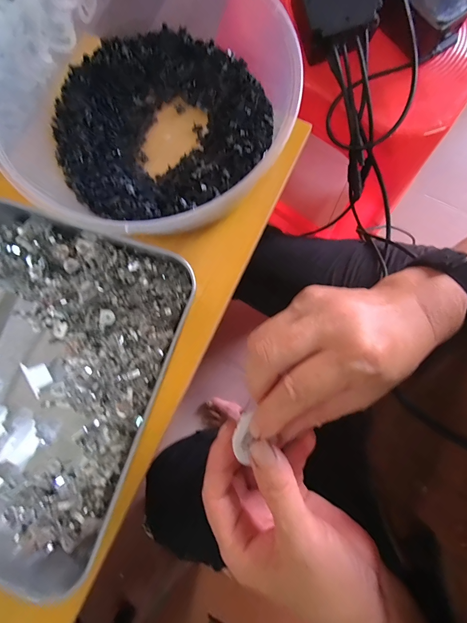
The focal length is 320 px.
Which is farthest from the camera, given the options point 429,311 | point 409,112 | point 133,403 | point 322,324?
point 409,112

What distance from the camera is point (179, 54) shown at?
29.5 cm

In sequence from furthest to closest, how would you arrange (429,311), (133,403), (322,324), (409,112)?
(409,112), (133,403), (429,311), (322,324)

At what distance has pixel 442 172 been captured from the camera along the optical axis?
1100 mm

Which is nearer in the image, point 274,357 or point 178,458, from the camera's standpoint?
point 274,357

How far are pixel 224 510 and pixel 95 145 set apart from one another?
311 millimetres

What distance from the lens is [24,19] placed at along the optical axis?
0.26 meters

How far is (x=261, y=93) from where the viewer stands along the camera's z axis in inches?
11.06

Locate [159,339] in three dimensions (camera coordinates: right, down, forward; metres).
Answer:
(-0.062, 0.022, 0.281)

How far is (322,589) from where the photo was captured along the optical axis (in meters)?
0.17

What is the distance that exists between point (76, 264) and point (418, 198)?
2.704ft

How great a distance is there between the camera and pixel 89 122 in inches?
11.55

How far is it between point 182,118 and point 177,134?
0.02m

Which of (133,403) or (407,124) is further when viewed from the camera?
(407,124)

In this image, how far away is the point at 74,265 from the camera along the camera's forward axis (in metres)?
0.29

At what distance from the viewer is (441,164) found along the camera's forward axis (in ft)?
3.52

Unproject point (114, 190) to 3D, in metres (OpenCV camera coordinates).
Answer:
(-0.105, -0.109, 0.283)

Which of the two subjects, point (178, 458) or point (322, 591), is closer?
point (322, 591)

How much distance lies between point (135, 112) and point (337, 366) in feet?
1.00

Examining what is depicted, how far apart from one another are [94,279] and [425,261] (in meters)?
0.27

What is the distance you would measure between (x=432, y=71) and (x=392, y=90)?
0.06 metres

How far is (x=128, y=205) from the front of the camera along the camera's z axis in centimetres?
28.2

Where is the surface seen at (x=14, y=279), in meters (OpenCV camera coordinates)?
(-0.195, -0.031, 0.298)
